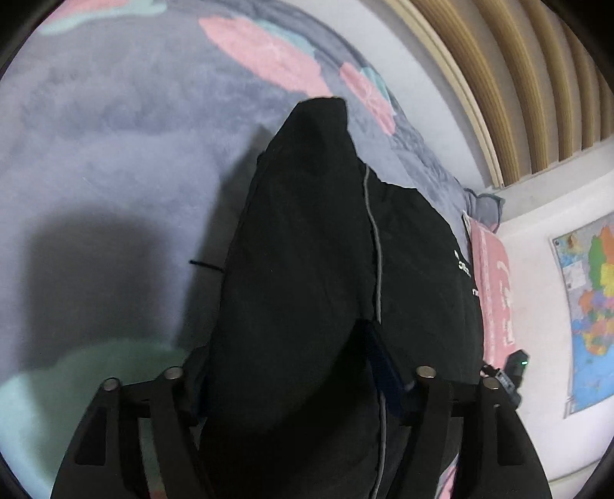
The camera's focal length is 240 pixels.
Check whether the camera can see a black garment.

yep

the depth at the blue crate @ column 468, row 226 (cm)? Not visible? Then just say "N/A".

N/A

